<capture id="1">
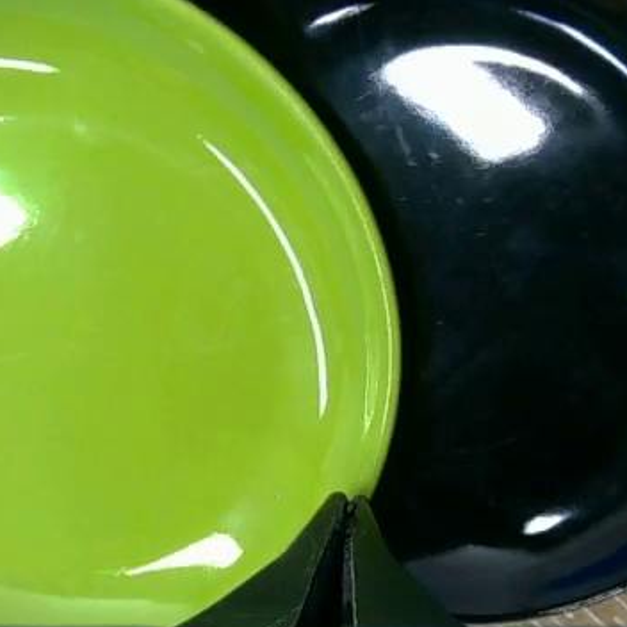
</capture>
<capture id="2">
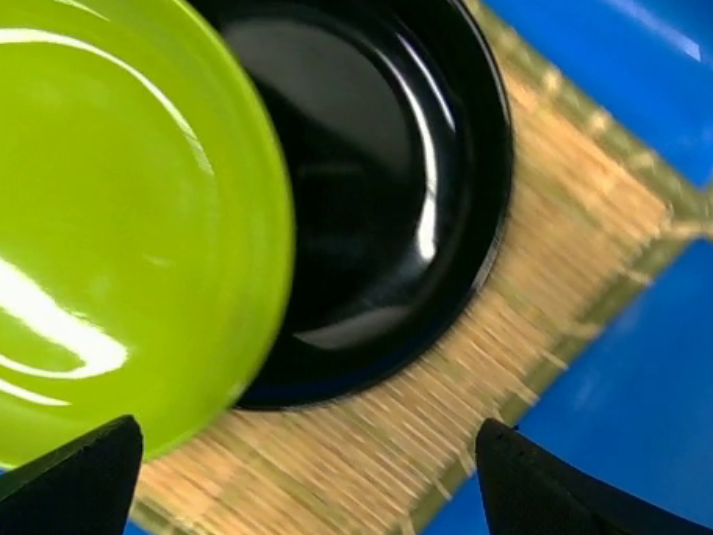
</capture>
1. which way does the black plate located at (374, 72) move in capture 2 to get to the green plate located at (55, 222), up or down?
down
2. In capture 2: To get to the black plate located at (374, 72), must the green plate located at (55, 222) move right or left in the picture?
right
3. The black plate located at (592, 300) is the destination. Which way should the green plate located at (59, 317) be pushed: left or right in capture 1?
right
